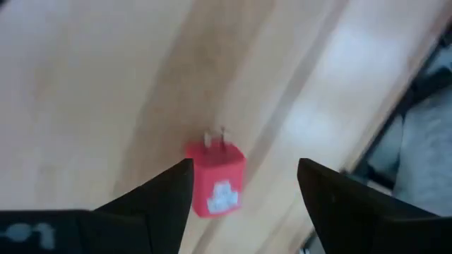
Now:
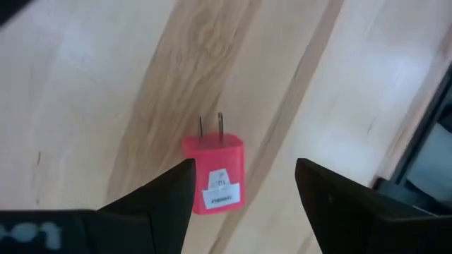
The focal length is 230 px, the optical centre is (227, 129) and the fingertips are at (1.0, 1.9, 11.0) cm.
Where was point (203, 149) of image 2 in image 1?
[208, 161]
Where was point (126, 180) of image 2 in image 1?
[131, 182]
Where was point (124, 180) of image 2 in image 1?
[130, 182]
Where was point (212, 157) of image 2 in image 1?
[217, 169]
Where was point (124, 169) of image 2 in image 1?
[129, 173]
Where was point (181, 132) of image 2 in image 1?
[184, 140]
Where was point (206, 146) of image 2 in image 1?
[210, 158]
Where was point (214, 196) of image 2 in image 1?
[217, 203]
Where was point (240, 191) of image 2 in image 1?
[238, 197]
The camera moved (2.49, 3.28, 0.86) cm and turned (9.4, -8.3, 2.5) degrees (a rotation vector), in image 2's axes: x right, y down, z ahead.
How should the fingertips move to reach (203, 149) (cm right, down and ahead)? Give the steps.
In image 1: (208, 161)
Lens distortion: small
Without the rotation = (208, 161) rotated by (-9.4, 8.3, -2.5) degrees = (244, 201)
Disparity in y = 201 - 149 = 52 px
Pixels from centre = 201 - 129 = 72 px
Depth = (focal length * move down - pixels from centre * move ahead) / disparity = (230 * 3.28 - 72 * 0.86) / 52 = (754.4 - 61.92) / 52 = 692.48 / 52 = 13.3 cm
Right of the camera = (x - centre x) * depth / focal length = (203 - 227) * 13.3 / 230 = -1.4 cm
Down from the camera = (y - centre y) * depth / focal length = (149 - 129) * 13.3 / 230 = 1.2 cm
From the fingertips = (right, down, depth) - fingertips = (-1.4, 1.2, 13.3) - (1.0, 1.9, 11.0) = (-2.4, -0.7, 2.3) cm
Would the fingertips close on that exact spot? no
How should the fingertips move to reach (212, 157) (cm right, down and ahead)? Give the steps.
In image 1: (217, 169)
Lens distortion: small
Without the rotation = (217, 169) rotated by (-9.4, 8.3, -2.5) degrees = (253, 209)
Disparity in y = 209 - 157 = 52 px
Pixels from centre = 209 - 129 = 80 px
Depth = (focal length * move down - pixels from centre * move ahead) / disparity = (230 * 3.28 - 80 * 0.86) / 52 = (754.4 - 68.8) / 52 = 685.6 / 52 = 13.2 cm
Right of the camera = (x - centre x) * depth / focal length = (212 - 227) * 13.2 / 230 = -0.9 cm
Down from the camera = (y - centre y) * depth / focal length = (157 - 129) * 13.2 / 230 = 1.6 cm
From the fingertips = (right, down, depth) - fingertips = (-0.9, 1.6, 13.2) - (1.0, 1.9, 11.0) = (-1.9, -0.3, 2.2) cm
Would the fingertips close on that exact spot? no
